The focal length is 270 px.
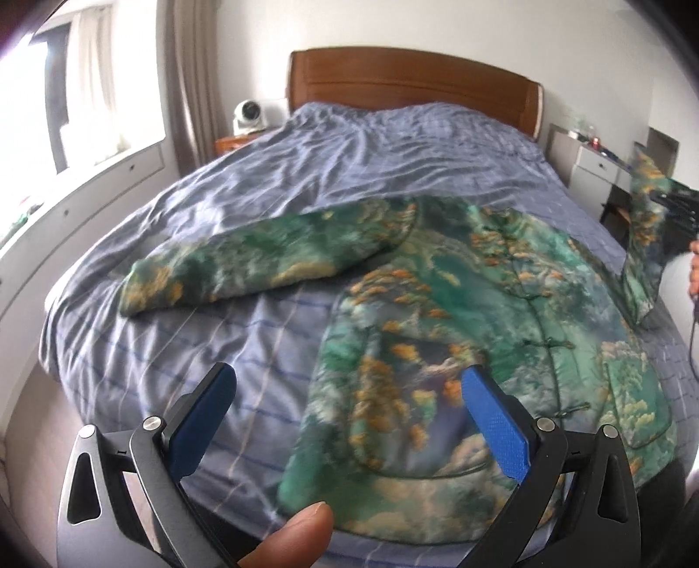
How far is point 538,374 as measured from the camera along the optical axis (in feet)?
0.786

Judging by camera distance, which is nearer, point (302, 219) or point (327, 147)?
point (302, 219)

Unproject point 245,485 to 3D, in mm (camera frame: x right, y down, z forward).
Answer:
(-93, 179, 188)

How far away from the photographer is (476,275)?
1.234ft

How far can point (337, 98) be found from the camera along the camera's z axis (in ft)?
5.116

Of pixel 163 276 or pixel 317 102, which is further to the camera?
pixel 317 102

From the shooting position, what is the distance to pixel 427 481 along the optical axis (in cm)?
18.0

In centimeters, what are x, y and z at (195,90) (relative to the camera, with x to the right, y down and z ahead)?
(-122.4, -160.8, 147.3)

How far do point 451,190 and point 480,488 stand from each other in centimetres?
69.2

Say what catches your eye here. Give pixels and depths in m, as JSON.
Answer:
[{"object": "wooden headboard", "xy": [410, 78], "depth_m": 1.375}, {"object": "green padded jacket", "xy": [480, 349], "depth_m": 0.272}, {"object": "blue bed", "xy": [349, 153], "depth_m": 0.920}]

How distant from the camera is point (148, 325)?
0.300 m

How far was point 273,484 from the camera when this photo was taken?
192 millimetres

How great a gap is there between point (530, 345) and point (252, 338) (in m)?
0.338

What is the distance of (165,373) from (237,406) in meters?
0.103

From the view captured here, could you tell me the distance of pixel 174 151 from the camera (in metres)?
1.707

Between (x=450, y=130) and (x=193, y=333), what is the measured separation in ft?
4.950

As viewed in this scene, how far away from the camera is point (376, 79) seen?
1423mm

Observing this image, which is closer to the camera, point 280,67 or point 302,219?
point 302,219
